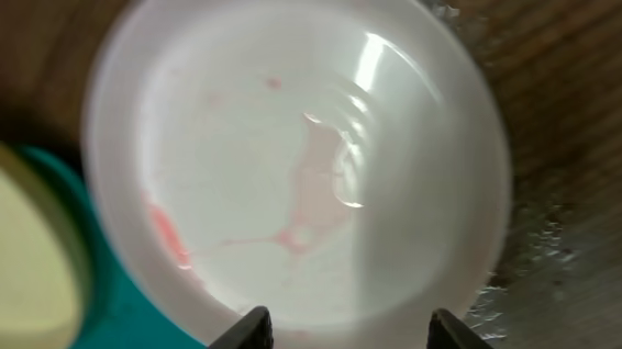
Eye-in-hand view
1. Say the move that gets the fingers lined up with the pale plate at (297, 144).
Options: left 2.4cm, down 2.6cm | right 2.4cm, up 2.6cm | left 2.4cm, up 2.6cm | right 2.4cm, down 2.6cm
left 2.4cm, up 2.6cm
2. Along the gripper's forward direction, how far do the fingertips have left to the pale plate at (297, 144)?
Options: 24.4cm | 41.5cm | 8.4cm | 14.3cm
8.4cm
